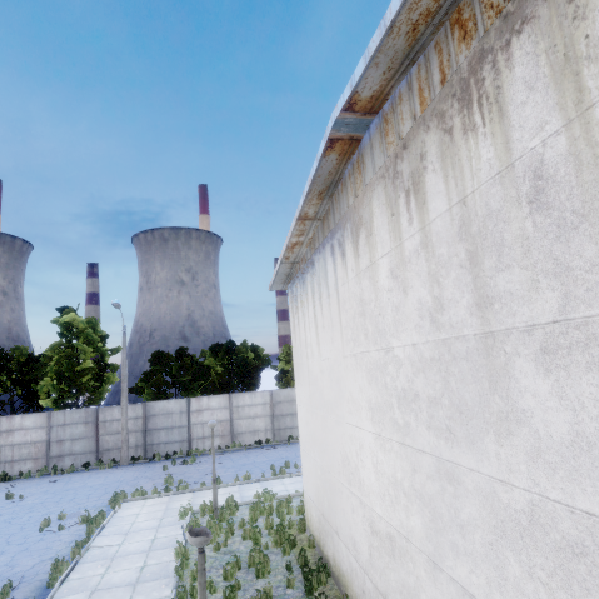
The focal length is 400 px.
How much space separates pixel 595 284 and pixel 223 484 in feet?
62.9

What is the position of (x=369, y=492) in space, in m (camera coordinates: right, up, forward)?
(1.25, -3.41, 7.09)

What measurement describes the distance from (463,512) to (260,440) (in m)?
26.1

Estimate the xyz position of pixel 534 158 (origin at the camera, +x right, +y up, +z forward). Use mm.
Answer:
(1876, 1126, 3118)

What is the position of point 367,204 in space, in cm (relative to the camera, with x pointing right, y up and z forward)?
(113, 158, 658)

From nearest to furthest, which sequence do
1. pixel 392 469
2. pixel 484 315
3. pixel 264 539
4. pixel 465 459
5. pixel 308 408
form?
1. pixel 484 315
2. pixel 465 459
3. pixel 392 469
4. pixel 308 408
5. pixel 264 539

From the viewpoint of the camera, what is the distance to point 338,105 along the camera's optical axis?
5.94m

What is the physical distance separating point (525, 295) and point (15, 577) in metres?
15.1

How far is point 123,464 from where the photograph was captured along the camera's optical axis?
84.5 ft

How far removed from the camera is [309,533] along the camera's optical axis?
12.3m

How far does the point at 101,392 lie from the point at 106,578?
22.0 metres

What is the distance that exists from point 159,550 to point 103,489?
9932mm

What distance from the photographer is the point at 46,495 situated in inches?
803

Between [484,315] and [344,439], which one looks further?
[344,439]

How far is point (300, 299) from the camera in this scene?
12028 mm

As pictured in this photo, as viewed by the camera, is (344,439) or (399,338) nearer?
(399,338)

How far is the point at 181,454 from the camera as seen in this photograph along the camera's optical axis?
27013 mm

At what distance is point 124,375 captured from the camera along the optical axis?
26755 millimetres

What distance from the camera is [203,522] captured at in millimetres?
14627

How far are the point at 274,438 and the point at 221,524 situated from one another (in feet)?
52.1

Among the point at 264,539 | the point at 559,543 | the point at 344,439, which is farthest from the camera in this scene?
the point at 264,539

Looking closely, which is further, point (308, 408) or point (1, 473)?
point (1, 473)

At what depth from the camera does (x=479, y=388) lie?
3937 mm
